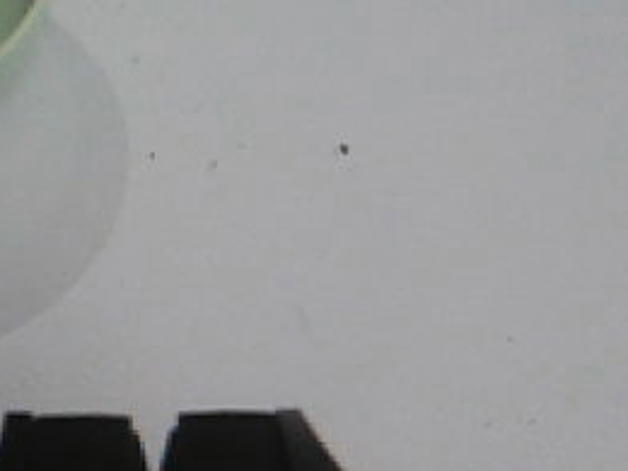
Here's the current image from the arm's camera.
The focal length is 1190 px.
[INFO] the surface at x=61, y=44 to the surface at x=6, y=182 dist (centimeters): 6
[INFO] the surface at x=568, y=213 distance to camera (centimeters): 39
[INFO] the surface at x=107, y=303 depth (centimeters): 35
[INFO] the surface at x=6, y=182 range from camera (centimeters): 37
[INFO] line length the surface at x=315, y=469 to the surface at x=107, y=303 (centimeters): 26
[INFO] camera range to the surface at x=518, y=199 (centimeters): 39
